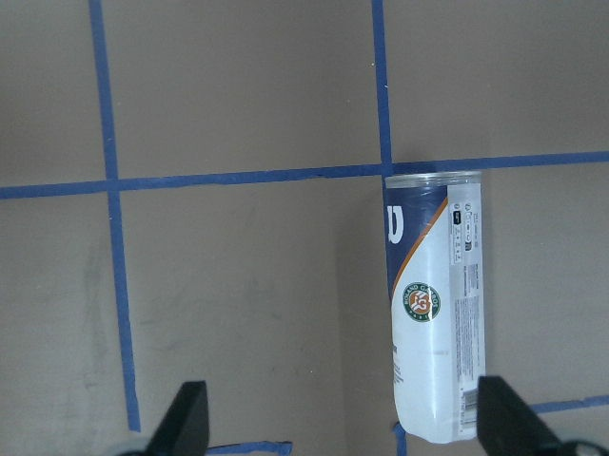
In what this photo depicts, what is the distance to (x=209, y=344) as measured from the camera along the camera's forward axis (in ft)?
1.271

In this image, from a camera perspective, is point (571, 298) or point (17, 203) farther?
point (571, 298)

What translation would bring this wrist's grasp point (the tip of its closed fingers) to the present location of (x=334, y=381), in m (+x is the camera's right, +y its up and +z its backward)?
(0.014, -0.081, -0.241)

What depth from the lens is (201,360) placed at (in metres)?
0.388

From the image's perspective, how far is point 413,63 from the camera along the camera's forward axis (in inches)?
15.26

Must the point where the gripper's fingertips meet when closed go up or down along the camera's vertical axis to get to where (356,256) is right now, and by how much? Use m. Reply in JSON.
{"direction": "up", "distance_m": 0.034}

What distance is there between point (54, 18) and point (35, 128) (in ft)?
0.297

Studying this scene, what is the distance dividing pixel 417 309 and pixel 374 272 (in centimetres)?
6.6

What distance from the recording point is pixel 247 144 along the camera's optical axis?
379 millimetres

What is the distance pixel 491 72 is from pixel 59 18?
0.369 metres

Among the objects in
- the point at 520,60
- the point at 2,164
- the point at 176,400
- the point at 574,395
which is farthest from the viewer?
the point at 574,395

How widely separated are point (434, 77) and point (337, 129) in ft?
0.323

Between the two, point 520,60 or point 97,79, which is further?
point 520,60

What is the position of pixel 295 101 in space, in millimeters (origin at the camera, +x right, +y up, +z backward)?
(-9, 111, -380)

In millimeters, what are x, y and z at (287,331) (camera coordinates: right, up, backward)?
(-16, -91, -394)

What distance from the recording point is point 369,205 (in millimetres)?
394

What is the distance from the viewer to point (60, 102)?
36.1 cm

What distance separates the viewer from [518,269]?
412 millimetres

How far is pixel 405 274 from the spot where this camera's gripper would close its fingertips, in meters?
0.197

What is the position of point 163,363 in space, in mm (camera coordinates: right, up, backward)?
(-124, -117, -384)

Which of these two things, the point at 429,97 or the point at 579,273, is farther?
the point at 579,273

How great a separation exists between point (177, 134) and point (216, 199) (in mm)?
63

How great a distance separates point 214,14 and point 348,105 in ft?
0.444

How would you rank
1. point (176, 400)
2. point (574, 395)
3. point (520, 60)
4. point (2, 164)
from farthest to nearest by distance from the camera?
1. point (574, 395)
2. point (520, 60)
3. point (2, 164)
4. point (176, 400)

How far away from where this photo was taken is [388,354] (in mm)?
406

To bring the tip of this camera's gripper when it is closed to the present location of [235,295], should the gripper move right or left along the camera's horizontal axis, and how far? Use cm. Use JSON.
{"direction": "left", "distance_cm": 7.4}

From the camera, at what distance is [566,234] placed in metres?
0.414
